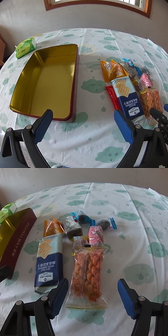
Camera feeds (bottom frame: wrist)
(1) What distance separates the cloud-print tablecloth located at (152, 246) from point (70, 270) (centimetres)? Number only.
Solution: 19.2
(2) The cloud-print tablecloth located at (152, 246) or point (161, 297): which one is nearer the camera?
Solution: point (161, 297)
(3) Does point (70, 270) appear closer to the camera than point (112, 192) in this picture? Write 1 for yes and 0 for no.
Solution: 1
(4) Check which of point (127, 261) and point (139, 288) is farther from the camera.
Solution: point (127, 261)
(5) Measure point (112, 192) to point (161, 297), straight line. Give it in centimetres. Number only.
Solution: 41.8
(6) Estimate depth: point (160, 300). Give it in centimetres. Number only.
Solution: 11.2
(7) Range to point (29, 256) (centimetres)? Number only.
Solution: 20.9
